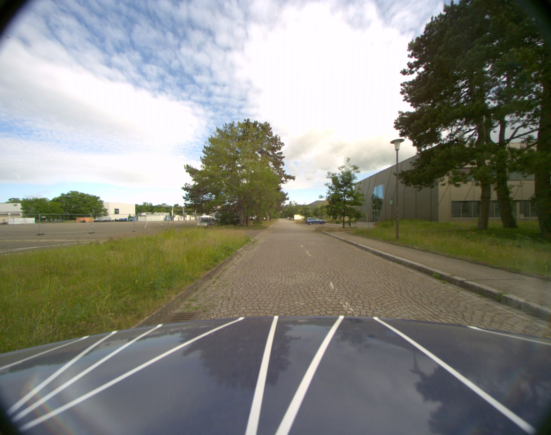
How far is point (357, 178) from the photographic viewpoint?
19.9 m

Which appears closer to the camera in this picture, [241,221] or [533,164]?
[533,164]

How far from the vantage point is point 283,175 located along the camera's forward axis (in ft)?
123

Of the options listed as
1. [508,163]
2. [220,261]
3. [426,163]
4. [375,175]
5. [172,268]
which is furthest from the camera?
[375,175]

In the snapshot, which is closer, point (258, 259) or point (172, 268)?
point (172, 268)

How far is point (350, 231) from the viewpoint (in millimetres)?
19300

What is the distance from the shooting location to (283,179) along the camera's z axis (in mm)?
39403

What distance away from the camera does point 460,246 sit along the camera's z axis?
28.5ft

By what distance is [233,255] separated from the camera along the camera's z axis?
8.58 m

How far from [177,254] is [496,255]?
1006 centimetres

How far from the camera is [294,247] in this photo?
34.6ft

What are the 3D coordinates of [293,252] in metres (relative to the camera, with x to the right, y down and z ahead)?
(0.82, 1.54, 9.09)

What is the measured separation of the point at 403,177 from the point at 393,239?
6.58 m

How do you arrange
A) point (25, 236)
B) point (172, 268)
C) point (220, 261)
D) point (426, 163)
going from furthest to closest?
point (25, 236) → point (426, 163) → point (220, 261) → point (172, 268)

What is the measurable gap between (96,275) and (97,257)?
232 cm

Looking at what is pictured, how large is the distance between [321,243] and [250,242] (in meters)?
4.55

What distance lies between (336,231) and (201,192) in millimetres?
22054

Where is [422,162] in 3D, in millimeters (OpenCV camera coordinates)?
(9979, -3902, 13197)

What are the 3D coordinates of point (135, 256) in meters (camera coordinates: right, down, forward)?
(-4.05, 1.05, 5.55)

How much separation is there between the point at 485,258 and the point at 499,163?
5.34 m

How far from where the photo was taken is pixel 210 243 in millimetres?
7612

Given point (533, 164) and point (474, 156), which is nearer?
point (533, 164)

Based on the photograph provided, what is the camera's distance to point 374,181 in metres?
40.1
